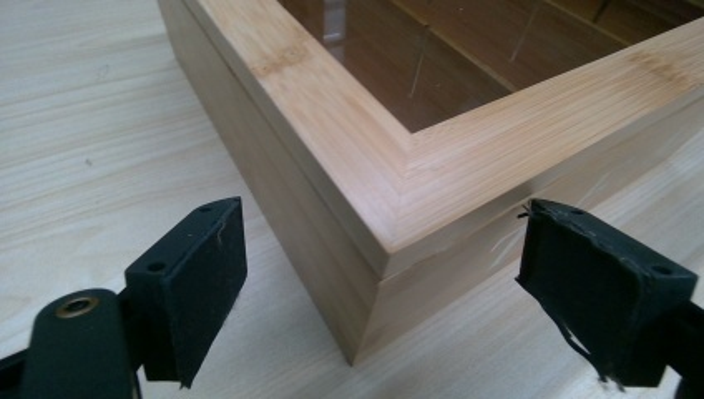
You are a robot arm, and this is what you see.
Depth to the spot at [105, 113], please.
20.8 cm.
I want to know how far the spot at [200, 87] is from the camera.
19.5 cm.
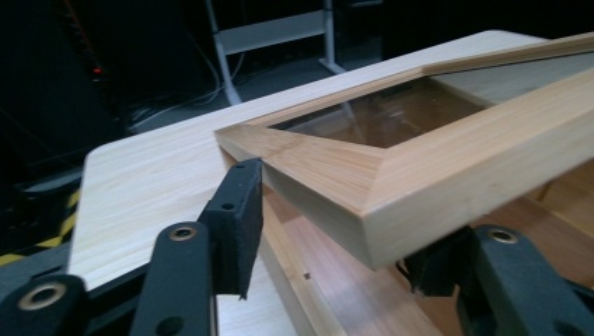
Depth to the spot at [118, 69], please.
187.5 cm.
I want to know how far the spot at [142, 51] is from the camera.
178.8 cm.
